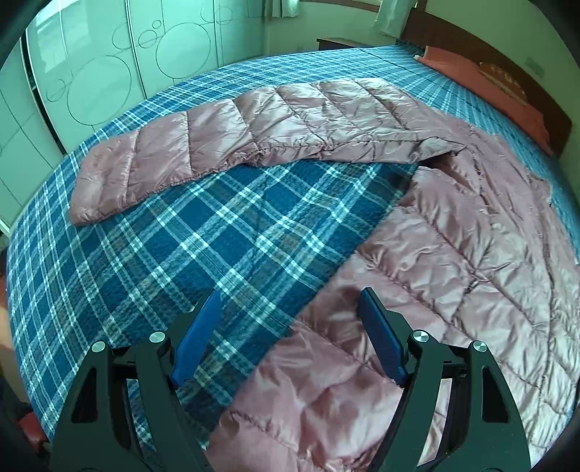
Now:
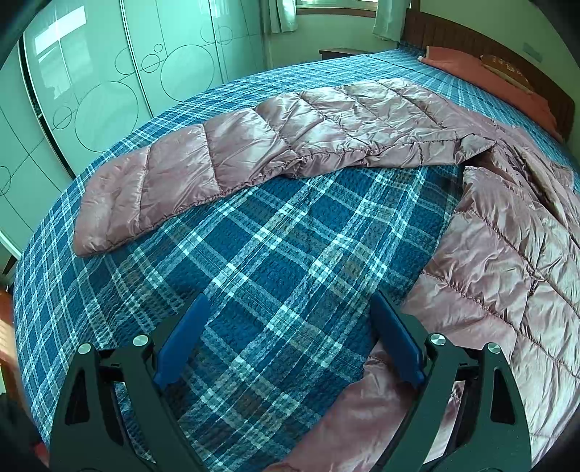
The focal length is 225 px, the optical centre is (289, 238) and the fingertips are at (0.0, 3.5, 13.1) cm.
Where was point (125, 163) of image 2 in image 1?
[116, 145]
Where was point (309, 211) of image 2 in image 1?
[263, 194]
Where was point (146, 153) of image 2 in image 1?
[135, 137]
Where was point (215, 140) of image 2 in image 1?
[194, 129]
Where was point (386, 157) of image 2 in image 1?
[338, 152]
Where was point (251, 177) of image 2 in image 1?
[217, 164]
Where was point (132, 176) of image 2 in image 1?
[122, 157]
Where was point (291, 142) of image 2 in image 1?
[256, 136]
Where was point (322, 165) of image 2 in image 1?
[278, 156]
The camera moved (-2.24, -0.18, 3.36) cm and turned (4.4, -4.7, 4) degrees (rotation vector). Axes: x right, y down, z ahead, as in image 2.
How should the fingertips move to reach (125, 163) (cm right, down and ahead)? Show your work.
Match in image 1: (116, 145)
Lens distortion: too large to triangulate
Depth ≈ 17.9 cm
Right of the camera ≈ -17.2 cm
Down from the camera ≈ -7.8 cm
Offset = (right, down, depth) - fingertips = (-17.2, -7.8, 17.9) - (0.0, 3.5, 13.1) = (-17.2, -11.3, 4.8) cm
Would the fingertips close on that exact spot? no
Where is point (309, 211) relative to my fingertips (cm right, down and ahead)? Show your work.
Match in image 1: (263, 194)
Lens distortion: small
With the camera's turn undone = (263, 194) rotated by (-4.4, 4.7, -4) degrees = (279, 213)
Shift in x = 279 - 309 = -30 px
Pixels from centre = 279 - 289 = -10 px
Depth = (focal length × move right - pixels from centre × move ahead) / shift = (225 × (-2.24) - (-10) × 3.36) / (-30) = (-504 - (-33.6)) / (-30) = -470.4 / (-30) = 15.7 cm
Right of the camera = (x - centre x) × depth / focal length = (309 - 289) × 15.7 / 225 = 1.4 cm
Down from the camera = (y - centre y) × depth / focal length = (211 - 238) × 15.7 / 225 = -1.9 cm
Offset = (right, down, depth) - fingertips = (1.4, -1.9, 15.7) - (0.0, 3.5, 13.1) = (1.4, -5.4, 2.6) cm
Would the fingertips close on that exact spot? no
